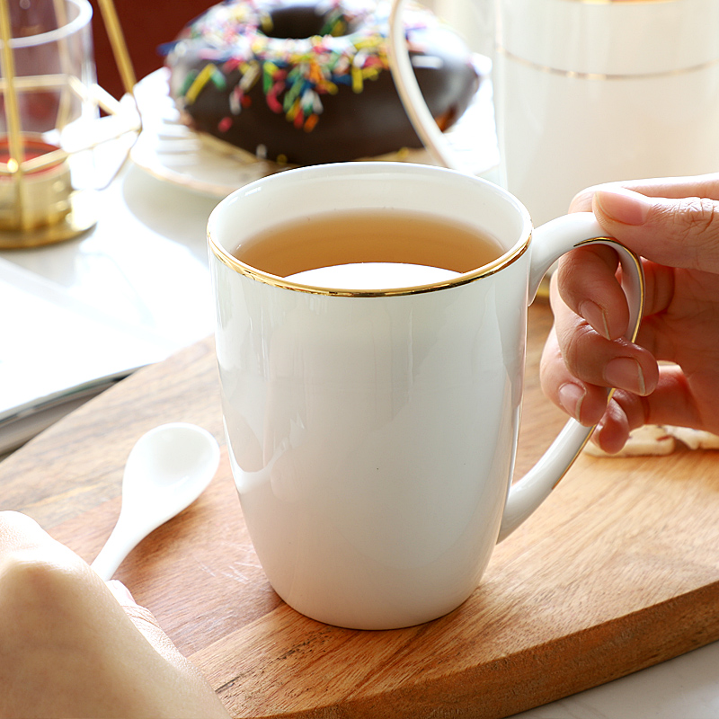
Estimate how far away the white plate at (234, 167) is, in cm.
77.7
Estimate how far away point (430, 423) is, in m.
0.492
